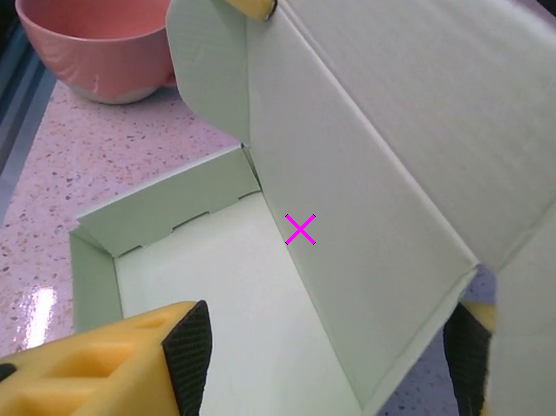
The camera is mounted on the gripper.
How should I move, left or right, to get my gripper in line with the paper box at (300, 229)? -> left
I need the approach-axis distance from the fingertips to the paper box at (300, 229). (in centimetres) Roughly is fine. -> 9
